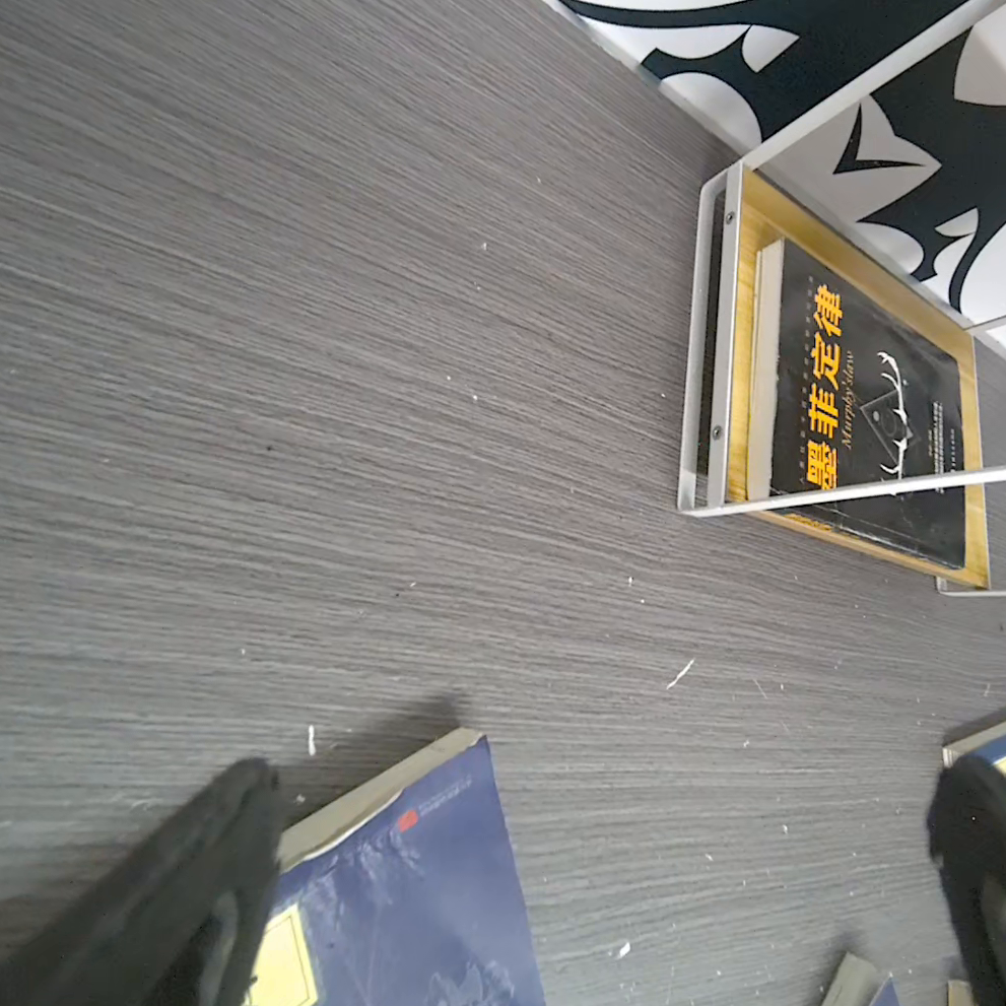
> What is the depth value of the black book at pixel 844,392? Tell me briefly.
Roughly 412 millimetres from the viewpoint.
